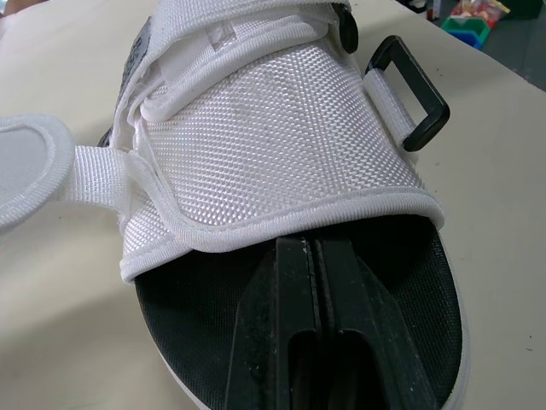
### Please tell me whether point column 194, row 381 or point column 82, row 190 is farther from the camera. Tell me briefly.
It would be point column 82, row 190.

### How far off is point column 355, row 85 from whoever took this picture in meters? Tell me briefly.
Its depth is about 0.11 metres.

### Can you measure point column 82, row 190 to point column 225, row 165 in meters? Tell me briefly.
0.06 metres

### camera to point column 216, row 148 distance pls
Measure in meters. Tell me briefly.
It's about 0.10 metres away.

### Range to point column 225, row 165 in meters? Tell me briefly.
Point column 225, row 165 sits about 0.10 metres away.

